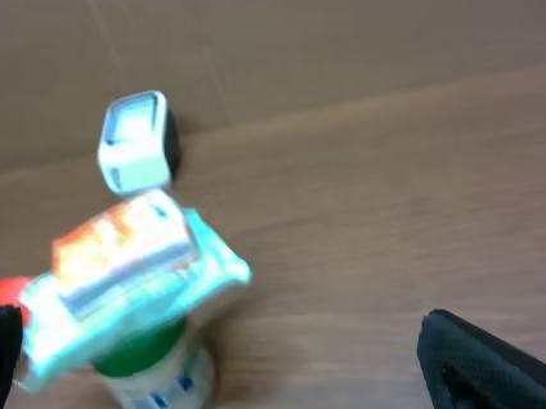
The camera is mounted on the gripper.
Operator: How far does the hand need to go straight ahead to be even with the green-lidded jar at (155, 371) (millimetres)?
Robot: 97 millimetres
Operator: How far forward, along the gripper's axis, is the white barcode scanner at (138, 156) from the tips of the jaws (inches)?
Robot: 16.0 inches
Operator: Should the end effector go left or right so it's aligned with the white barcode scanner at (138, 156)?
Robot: left
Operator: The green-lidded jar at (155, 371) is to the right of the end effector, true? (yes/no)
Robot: no
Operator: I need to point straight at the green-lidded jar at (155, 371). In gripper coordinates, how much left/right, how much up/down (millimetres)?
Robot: 38 millimetres left, 127 millimetres down
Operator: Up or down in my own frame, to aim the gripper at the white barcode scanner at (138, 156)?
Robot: down
